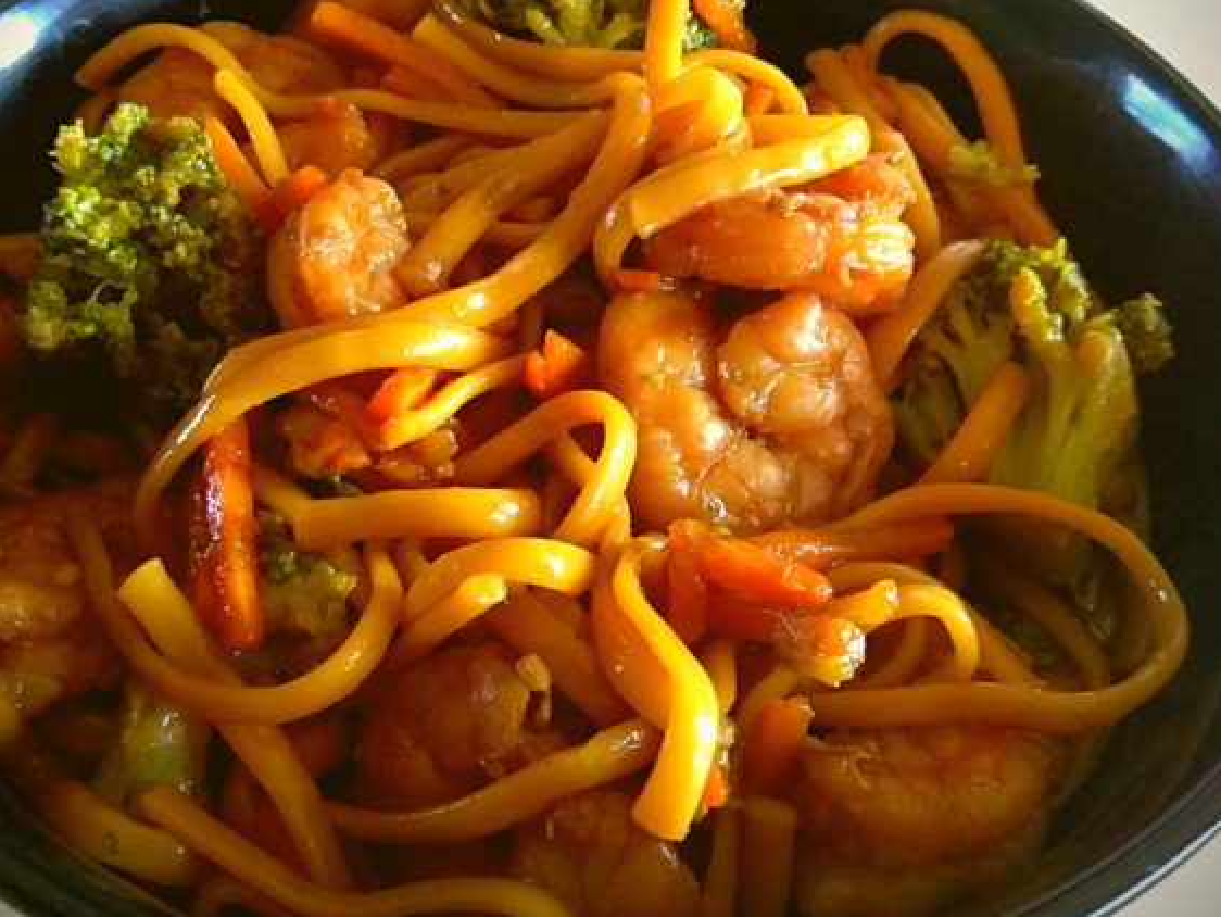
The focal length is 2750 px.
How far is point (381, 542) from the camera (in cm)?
32.2
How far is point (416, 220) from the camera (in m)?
0.342
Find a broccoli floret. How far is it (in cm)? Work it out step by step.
Pixel: (1054, 366)
Edges: (989, 246), (1070, 566)
Apparent size = sqrt((1070 - 989)^2 + (566 - 246)^2) = 330 px
Real size ≈ 4.1 cm
Distance = focal length * real size / apparent size = 2750 * 4.1 / 330 = 34.2 cm
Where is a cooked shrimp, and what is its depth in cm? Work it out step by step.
Pixel: (744, 409)
Edges: (598, 355), (885, 461)
Apparent size = sqrt((885 - 598)^2 + (461 - 355)^2) = 306 px
Real size ≈ 3.6 cm
Distance = focal length * real size / apparent size = 2750 * 3.6 / 306 = 32.4 cm
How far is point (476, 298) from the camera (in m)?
0.328
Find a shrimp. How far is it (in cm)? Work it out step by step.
Pixel: (915, 820)
Edges: (796, 865), (1061, 761)
Apparent size = sqrt((1061 - 796)^2 + (865 - 761)^2) = 285 px
Real size ≈ 3.2 cm
Distance = focal length * real size / apparent size = 2750 * 3.2 / 285 = 30.9 cm
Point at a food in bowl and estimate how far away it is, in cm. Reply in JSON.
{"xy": [537, 479], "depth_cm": 33.1}
